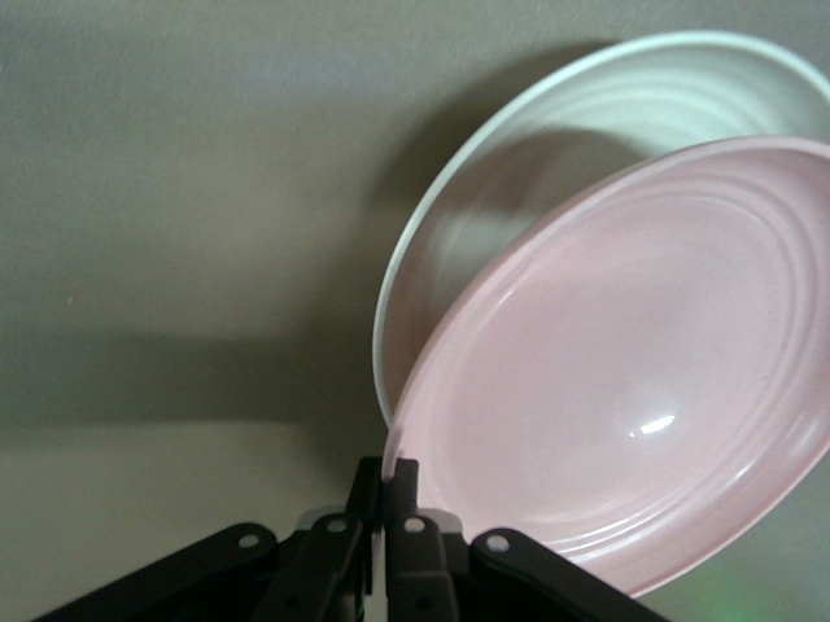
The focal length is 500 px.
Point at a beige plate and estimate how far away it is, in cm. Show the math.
Location: (545, 144)
Opposite edges: (376, 308), (780, 49)
Apparent size = √((780 − 376)² + (308 − 49)²) = 480 px
True size ≈ 15.9 cm
Distance = focal length × true size ÷ apparent size = 500 × 15.9 ÷ 480 = 16.6 cm
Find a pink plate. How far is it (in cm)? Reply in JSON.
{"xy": [621, 377], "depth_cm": 18.2}
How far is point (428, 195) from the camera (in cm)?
16.2
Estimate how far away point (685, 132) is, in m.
0.178
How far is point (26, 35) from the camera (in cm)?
13.4
